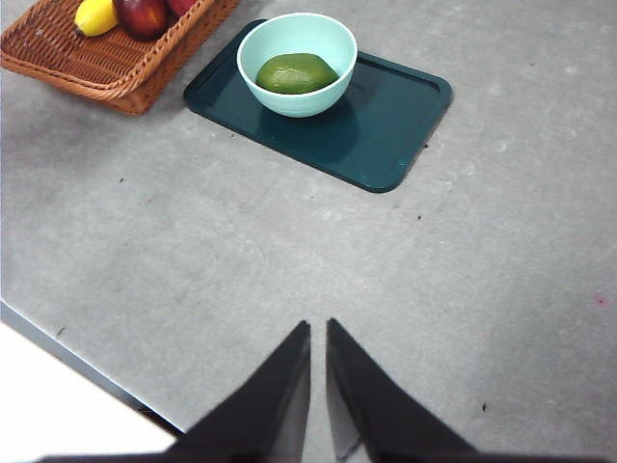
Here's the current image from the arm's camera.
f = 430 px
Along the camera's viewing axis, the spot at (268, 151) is forty-six centimetres out.
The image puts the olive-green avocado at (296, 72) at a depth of forty-three centimetres.
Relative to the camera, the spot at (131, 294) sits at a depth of thirty-nine centimetres.
